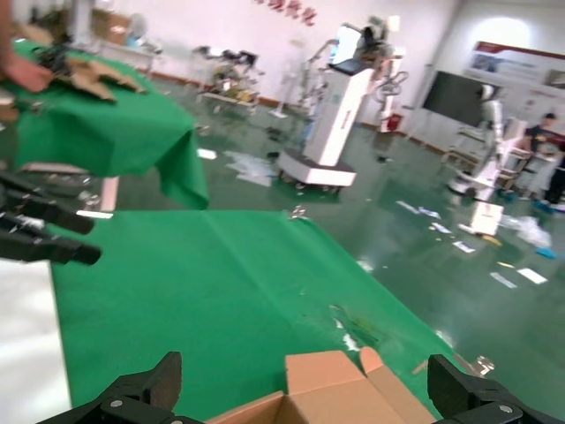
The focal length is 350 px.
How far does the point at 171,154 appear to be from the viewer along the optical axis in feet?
4.560

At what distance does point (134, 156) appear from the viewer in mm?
1228

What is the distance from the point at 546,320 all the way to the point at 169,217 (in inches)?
110.36

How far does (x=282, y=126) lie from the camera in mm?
5084

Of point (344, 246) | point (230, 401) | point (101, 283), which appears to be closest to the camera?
point (230, 401)

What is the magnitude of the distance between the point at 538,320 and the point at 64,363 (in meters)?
2.911

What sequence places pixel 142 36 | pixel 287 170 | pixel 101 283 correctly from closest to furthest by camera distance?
pixel 101 283 → pixel 287 170 → pixel 142 36

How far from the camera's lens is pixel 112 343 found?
0.420 meters

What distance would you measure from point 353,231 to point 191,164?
1711 millimetres

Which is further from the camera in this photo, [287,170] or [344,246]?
[287,170]

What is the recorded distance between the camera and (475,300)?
2.391m

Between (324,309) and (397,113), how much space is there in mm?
6652

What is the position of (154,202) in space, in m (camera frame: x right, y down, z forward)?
(-0.775, -0.069, 2.069)

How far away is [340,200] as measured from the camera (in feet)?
10.773

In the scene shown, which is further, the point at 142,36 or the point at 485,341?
the point at 142,36

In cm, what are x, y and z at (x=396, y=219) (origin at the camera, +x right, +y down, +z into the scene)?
(106.0, 4.9, 326.1)

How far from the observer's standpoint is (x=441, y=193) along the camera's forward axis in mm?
4435

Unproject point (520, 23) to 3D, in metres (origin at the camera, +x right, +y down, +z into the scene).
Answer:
(3.702, -2.994, 5.364)

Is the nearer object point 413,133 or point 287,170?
point 287,170

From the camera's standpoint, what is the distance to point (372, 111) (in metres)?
6.282

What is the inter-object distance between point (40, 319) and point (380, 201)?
3.409 meters

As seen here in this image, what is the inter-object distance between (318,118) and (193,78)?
9.481 feet

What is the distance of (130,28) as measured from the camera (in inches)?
165.12
